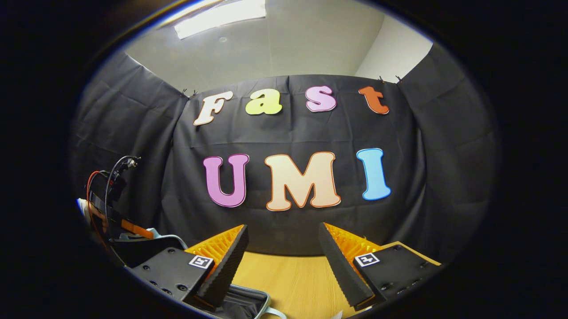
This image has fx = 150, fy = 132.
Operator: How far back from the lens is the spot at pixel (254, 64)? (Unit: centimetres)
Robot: About 180.1 cm.
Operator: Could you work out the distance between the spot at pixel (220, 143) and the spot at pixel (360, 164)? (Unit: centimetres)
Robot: Best guess: 84.1 cm.
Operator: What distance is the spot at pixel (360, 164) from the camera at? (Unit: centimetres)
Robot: 71.2 cm from the camera.
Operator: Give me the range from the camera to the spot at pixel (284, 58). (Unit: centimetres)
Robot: Approximately 167.6 cm.
